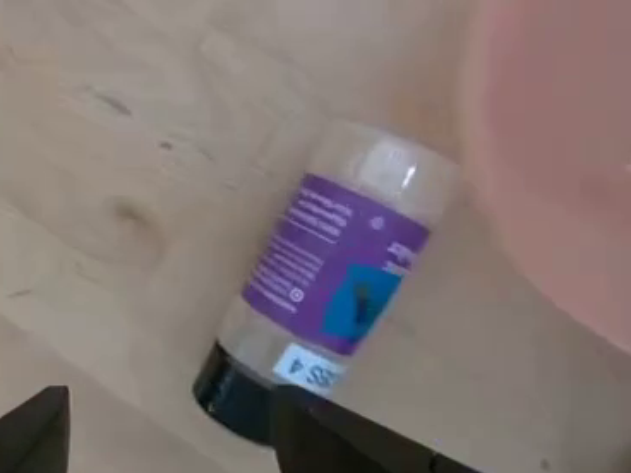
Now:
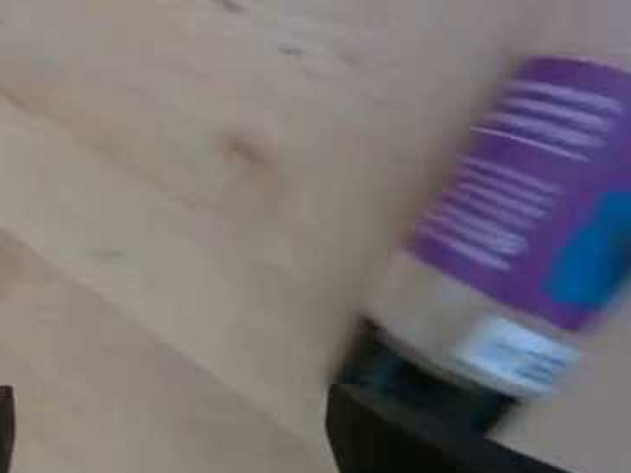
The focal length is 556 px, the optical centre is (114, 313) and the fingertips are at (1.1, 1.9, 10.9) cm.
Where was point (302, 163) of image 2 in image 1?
[174, 228]
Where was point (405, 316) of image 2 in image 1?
[241, 342]
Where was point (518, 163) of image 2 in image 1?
[302, 243]
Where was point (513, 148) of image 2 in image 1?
[300, 233]
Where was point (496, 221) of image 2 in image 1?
[289, 280]
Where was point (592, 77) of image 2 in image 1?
[339, 193]
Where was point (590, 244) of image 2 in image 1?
[343, 297]
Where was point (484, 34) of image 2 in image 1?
[289, 150]
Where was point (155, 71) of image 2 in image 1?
[62, 149]
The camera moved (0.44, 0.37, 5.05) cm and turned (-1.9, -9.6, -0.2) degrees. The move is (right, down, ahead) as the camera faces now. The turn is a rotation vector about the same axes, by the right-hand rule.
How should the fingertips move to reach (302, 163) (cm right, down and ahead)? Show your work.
Same point in image 1: (174, 228)
Lens distortion: small
Without the rotation = (174, 228) rotated by (1.9, 9.6, 0.2) degrees = (272, 206)
Disparity in y = 206 - 163 = 43 px
Pixels from centre = 206 - 313 = -107 px
Depth = (focal length * move down - pixels from centre * move ahead) / disparity = (556 * 0.37 - (-107) * 5.05) / 43 = (205.72 - (-540.35)) / 43 = 746.07 / 43 = 17.4 cm
Right of the camera = (x - centre x) * depth / focal length = (302 - 114) * 17.4 / 556 = 5.9 cm
Down from the camera = (y - centre y) * depth / focal length = (163 - 313) * 17.4 / 556 = -4.7 cm
From the fingertips = (right, down, depth) - fingertips = (5.9, -4.7, 17.4) - (1.1, 1.9, 10.9) = (4.8, -6.6, 6.5) cm
Is that point where the fingertips would close? no
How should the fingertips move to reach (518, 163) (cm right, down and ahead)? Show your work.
Same point in image 1: (302, 243)
Lens distortion: small
Without the rotation = (302, 243) rotated by (1.9, 9.6, 0.2) degrees = (415, 219)
Disparity in x = 415 - 518 = -103 px
Pixels from centre = 415 - 114 = 301 px
Depth = (focal length * move right - pixels from centre * move ahead) / disparity = (556 * 0.44 - 301 * 5.05) / (-103) = (244.64 - 1520.05) / (-103) = -1275.41 / (-103) = 12.4 cm
Right of the camera = (x - centre x) * depth / focal length = (518 - 114) * 12.4 / 556 = 9.0 cm
Down from the camera = (y - centre y) * depth / focal length = (163 - 313) * 12.4 / 556 = -3.3 cm
From the fingertips = (right, down, depth) - fingertips = (9.0, -3.3, 12.4) - (1.1, 1.9, 10.9) = (7.9, -5.2, 1.5) cm
Is that point where the fingertips would close? no
